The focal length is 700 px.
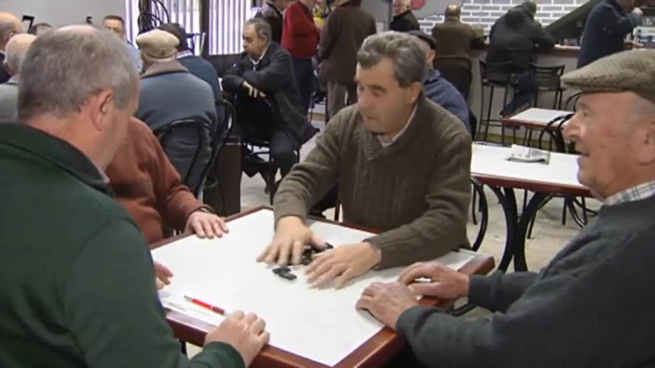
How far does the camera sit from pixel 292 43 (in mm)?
6031

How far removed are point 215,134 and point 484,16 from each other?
5.35 m

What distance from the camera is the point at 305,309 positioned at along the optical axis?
1448 mm

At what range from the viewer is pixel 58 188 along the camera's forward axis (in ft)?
3.30

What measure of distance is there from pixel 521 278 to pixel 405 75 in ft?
2.24

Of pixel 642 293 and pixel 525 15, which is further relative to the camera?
pixel 525 15

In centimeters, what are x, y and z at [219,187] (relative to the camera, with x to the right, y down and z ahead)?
(-59, 2, 385)

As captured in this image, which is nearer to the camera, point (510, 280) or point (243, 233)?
point (510, 280)

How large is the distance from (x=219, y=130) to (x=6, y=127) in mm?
2736

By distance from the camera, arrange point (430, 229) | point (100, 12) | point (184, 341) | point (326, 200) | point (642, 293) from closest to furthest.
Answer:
point (642, 293), point (184, 341), point (430, 229), point (326, 200), point (100, 12)

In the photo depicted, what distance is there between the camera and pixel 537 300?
3.90 ft

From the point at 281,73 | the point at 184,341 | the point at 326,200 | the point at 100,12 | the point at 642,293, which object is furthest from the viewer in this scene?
the point at 100,12

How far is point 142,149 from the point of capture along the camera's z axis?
213 cm

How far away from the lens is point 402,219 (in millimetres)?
2057

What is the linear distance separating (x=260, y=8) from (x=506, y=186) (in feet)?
17.8

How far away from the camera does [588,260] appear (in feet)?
3.76

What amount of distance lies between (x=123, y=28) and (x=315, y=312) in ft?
16.0

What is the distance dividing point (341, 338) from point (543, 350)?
14.7 inches

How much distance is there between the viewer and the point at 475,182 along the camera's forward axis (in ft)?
8.77

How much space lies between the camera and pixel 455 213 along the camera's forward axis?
6.24ft

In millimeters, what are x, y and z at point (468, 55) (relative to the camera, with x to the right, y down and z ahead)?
(1372, -1255, 6820)

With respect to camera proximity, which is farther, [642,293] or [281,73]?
[281,73]

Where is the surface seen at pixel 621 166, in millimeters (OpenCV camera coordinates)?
(510, -30, 1216)
